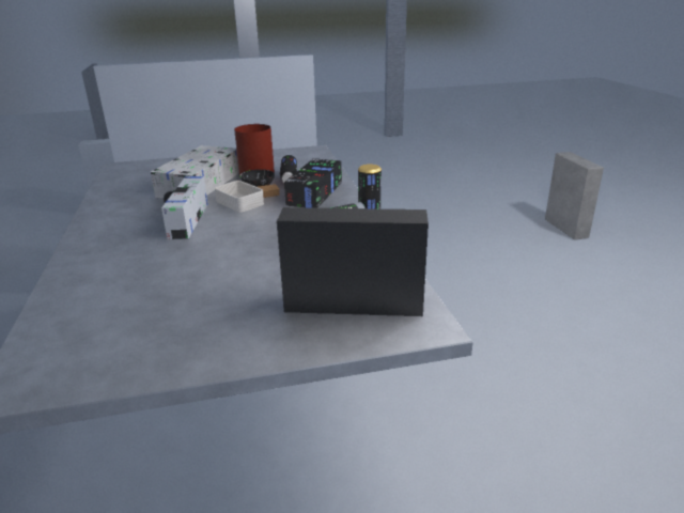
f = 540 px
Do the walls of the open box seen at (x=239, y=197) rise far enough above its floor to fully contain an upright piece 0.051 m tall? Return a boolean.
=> False
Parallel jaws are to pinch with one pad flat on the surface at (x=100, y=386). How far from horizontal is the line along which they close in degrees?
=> 90
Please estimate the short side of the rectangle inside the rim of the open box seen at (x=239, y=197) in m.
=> 0.075
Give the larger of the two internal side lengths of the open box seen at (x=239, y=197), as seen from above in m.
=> 0.112
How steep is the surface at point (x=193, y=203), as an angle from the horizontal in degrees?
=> 89
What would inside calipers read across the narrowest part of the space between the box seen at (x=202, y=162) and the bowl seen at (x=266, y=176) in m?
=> 0.060
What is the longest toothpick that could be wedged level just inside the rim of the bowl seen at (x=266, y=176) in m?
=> 0.091
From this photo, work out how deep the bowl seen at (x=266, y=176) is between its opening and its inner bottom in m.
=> 0.028
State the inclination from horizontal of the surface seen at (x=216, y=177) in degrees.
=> 90
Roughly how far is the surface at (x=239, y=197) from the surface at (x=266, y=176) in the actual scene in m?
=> 0.132
